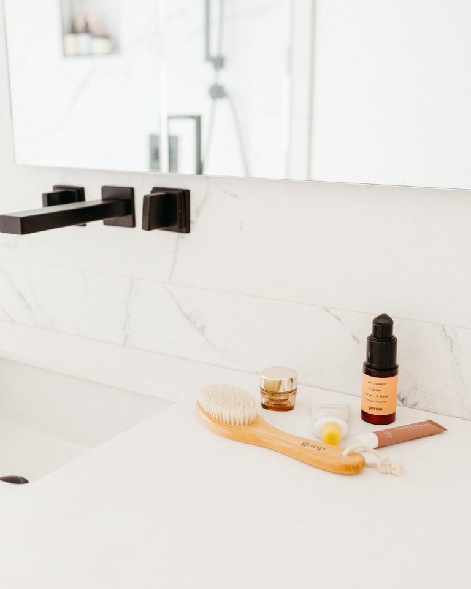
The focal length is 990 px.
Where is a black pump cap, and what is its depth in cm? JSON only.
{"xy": [381, 344], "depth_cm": 112.8}
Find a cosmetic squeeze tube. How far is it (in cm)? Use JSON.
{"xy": [400, 434], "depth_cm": 112.1}
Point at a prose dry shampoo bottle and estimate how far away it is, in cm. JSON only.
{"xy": [379, 374], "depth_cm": 113.7}
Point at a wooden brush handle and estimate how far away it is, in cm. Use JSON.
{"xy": [287, 444], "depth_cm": 109.1}
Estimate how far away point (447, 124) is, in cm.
110.1
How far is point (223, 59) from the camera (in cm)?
123.2
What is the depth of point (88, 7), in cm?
133.9
